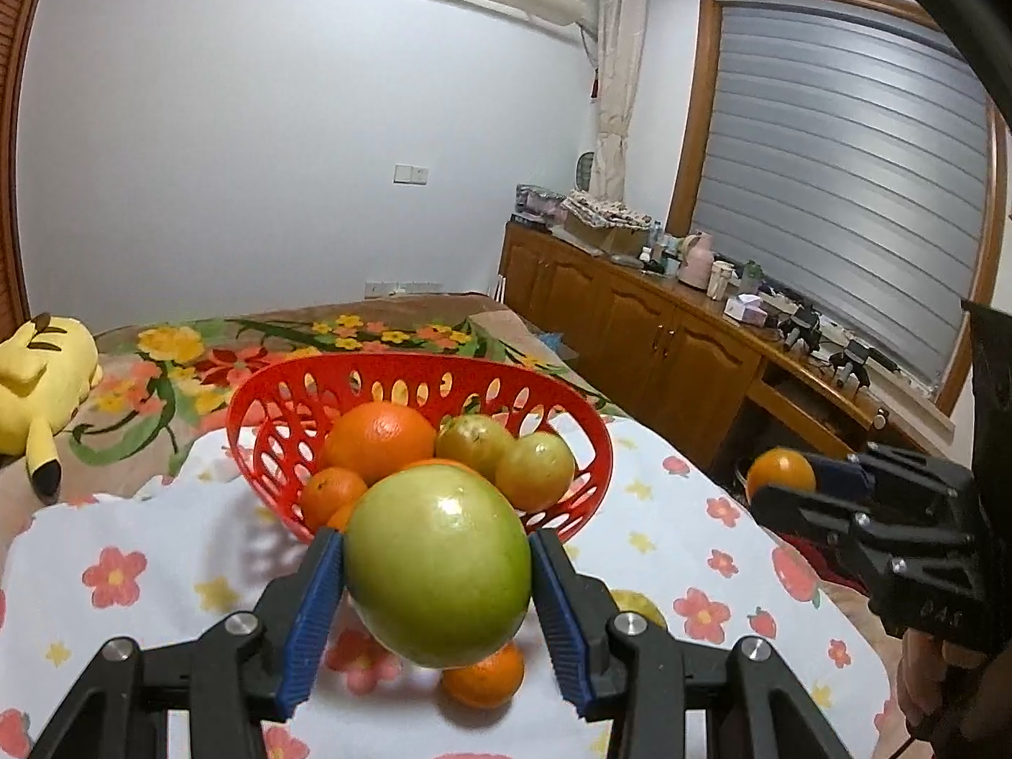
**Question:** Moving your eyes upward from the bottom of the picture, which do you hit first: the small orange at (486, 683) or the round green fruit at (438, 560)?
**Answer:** the small orange

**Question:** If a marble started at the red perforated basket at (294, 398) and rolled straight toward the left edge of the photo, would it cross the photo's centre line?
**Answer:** no

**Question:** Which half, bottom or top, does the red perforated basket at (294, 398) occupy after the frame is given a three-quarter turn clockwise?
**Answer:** bottom

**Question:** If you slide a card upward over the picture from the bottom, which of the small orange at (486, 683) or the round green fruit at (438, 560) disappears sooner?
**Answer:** the small orange

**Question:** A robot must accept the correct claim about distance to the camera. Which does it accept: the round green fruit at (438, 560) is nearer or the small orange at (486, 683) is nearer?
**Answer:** the round green fruit is nearer

